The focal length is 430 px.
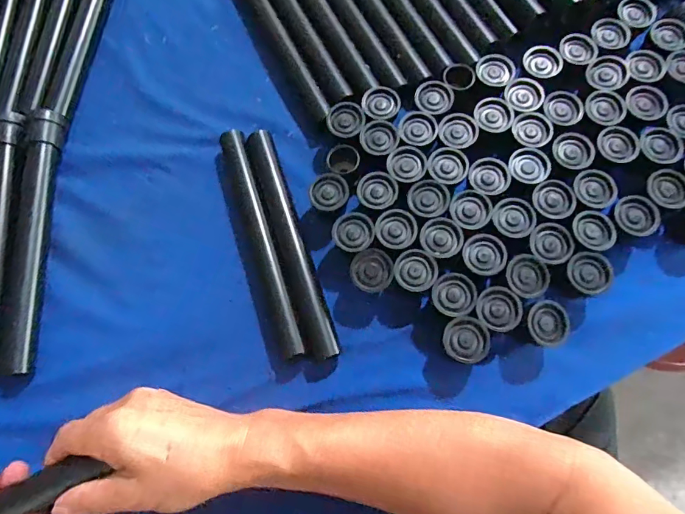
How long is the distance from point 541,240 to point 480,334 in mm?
95

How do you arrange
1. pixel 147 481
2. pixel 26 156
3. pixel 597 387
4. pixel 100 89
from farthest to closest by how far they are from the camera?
1. pixel 100 89
2. pixel 26 156
3. pixel 597 387
4. pixel 147 481

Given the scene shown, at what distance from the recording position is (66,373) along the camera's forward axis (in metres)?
0.372

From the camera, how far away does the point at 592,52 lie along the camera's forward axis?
0.398 metres

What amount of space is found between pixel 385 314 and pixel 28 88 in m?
0.424

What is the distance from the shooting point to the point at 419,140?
15.16 inches

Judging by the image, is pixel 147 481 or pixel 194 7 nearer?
pixel 147 481

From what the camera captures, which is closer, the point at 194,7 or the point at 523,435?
the point at 523,435

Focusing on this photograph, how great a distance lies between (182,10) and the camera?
471 mm

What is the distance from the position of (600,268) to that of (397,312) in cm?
16.5

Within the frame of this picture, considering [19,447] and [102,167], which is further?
[102,167]

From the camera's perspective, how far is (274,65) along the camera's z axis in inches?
17.55

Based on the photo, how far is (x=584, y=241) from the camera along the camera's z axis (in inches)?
13.67

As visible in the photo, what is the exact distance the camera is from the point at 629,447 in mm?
954

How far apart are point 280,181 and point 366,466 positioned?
249 millimetres

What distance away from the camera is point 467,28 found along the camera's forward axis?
1.402 ft

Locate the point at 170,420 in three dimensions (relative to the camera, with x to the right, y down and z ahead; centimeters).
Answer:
(-11.4, 10.9, 28.4)

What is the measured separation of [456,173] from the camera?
373mm

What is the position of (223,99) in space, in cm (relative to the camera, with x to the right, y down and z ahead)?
(-12.6, -16.6, 45.1)

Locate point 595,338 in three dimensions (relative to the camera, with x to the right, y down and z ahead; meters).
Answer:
(0.212, 0.069, 0.358)

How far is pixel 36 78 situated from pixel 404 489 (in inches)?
20.23

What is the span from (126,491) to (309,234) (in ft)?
0.772

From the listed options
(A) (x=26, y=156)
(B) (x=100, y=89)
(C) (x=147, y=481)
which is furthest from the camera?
(B) (x=100, y=89)
